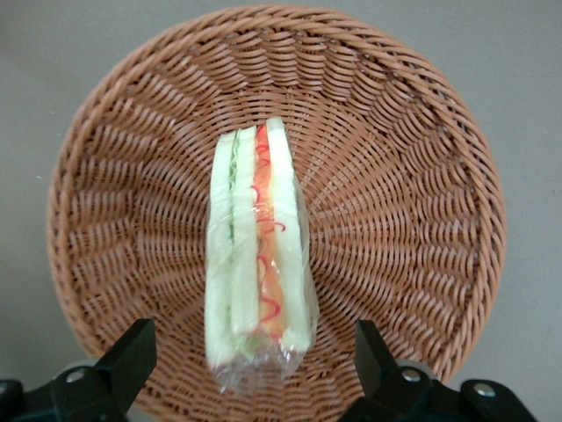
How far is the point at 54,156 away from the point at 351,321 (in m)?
0.270

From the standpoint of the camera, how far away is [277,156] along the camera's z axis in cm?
19.1

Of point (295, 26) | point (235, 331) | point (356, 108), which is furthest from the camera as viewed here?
point (356, 108)

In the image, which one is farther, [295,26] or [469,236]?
[469,236]

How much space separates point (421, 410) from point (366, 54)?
18.6 cm

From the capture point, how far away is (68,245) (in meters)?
0.226

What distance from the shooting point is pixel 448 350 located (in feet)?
0.714

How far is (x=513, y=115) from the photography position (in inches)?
9.96

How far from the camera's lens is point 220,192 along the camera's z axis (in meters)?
0.186

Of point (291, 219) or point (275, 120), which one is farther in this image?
point (275, 120)

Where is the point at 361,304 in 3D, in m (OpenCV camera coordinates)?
(0.061, 0.069, 0.265)

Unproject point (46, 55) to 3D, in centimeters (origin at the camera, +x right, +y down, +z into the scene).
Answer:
(-18.1, -12.2, 26.0)

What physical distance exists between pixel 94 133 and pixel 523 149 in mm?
306

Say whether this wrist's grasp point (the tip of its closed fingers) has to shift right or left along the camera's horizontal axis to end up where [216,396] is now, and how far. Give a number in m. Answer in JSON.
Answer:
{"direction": "left", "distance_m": 0.038}

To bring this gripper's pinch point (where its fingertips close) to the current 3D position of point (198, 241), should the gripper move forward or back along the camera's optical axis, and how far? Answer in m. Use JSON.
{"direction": "forward", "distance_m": 0.101}

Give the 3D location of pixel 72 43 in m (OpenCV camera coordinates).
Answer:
(-0.161, -0.131, 0.258)

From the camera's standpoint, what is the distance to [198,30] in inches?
7.85

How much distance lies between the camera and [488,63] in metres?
0.249

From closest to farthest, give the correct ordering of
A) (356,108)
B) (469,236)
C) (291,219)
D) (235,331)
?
1. (235,331)
2. (291,219)
3. (469,236)
4. (356,108)

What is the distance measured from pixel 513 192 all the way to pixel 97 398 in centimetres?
29.2

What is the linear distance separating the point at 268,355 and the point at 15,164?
26.4 centimetres

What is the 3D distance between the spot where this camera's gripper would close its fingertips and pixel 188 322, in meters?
0.130

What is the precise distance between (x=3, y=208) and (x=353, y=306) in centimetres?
29.4

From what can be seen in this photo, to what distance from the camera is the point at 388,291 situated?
260 millimetres

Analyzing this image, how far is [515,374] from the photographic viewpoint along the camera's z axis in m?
0.281

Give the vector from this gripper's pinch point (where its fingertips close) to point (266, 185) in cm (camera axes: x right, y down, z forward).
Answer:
(0.3, -6.9, 1.7)

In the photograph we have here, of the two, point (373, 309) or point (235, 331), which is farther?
point (373, 309)
